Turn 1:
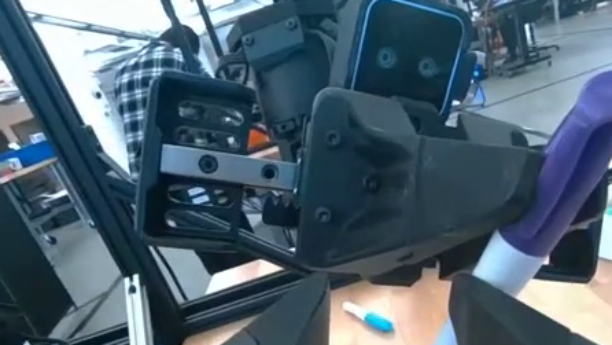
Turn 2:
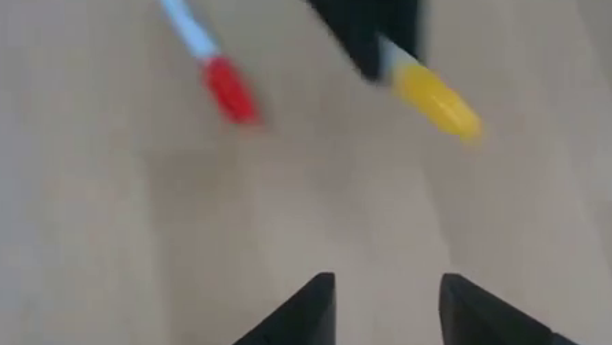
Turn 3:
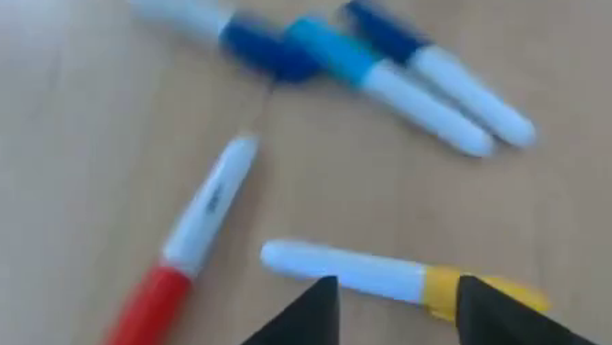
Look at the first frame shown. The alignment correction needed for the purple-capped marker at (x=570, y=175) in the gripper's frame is 3.3cm to the right and 3.4cm up.
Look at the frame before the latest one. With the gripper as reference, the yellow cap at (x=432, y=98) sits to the right.
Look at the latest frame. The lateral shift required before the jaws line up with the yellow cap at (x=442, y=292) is 1.7cm to the right.
